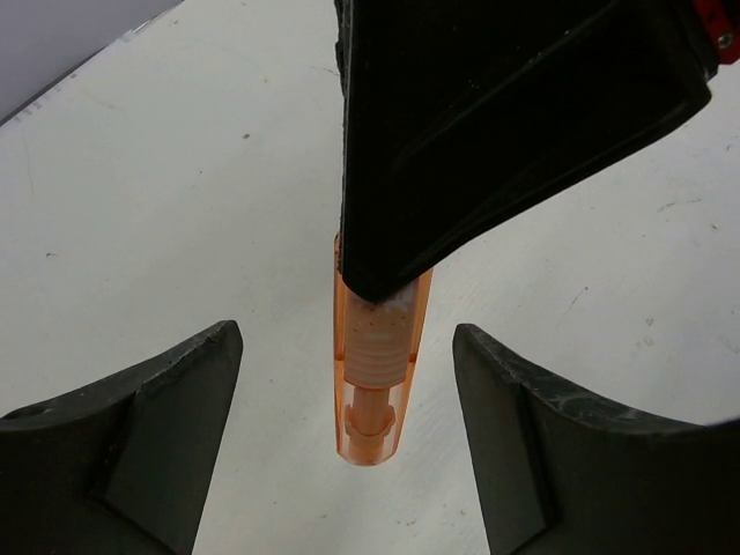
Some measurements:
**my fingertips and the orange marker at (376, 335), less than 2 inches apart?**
Yes

